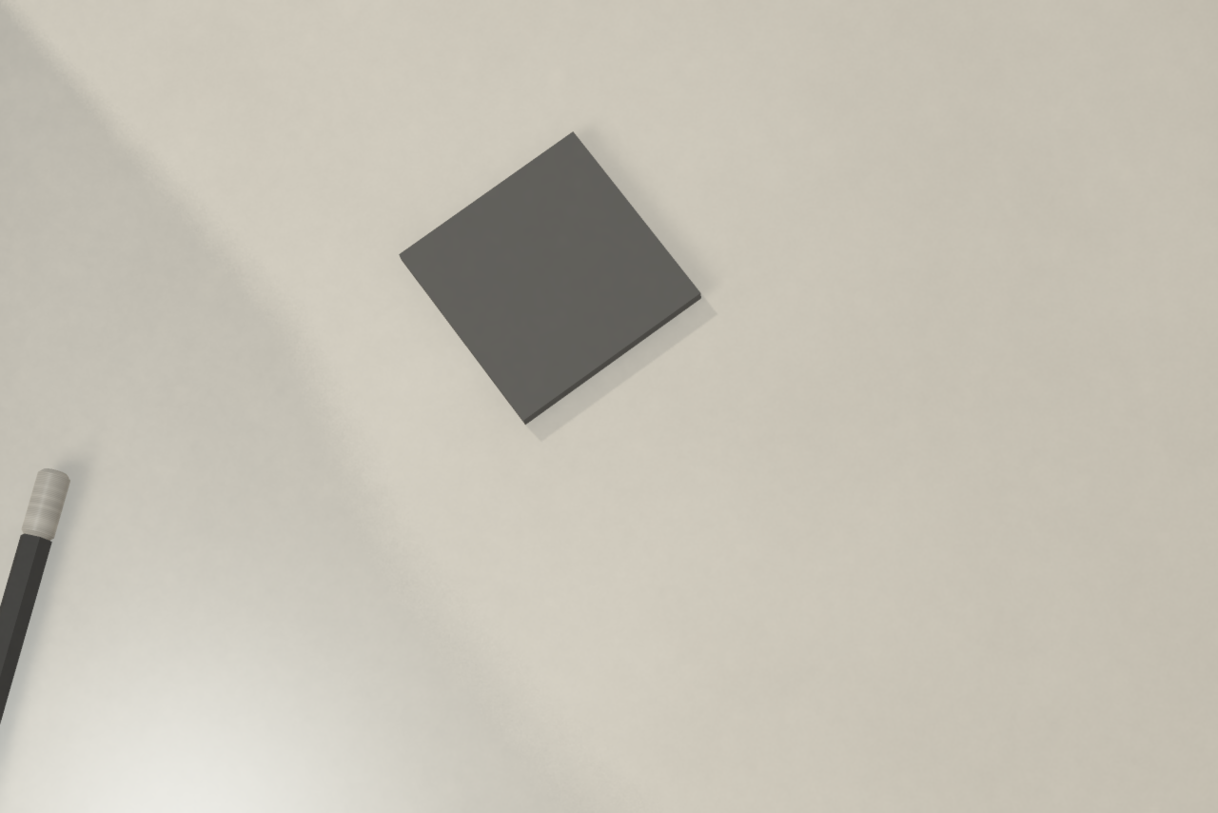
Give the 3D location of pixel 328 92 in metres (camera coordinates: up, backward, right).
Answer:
(0.070, -0.550, -0.062)

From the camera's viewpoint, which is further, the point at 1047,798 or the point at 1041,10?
the point at 1041,10

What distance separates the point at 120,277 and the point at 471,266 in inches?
3.08

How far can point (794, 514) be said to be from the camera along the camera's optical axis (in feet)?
1.694

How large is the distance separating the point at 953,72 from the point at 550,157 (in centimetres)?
9.0

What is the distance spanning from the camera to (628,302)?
527mm

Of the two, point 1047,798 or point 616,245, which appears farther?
point 616,245

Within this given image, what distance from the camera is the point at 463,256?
1.748 ft

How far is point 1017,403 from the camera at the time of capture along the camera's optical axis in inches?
20.45

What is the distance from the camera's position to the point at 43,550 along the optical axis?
1.707 feet

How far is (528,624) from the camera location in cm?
51.4

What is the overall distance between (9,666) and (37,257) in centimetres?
9.2

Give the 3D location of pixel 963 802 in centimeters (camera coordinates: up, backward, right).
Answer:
(-8.0, -49.8, 7.2)

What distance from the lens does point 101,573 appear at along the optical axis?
52.3 cm

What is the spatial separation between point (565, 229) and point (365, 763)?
0.121 metres

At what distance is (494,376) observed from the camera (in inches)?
20.67
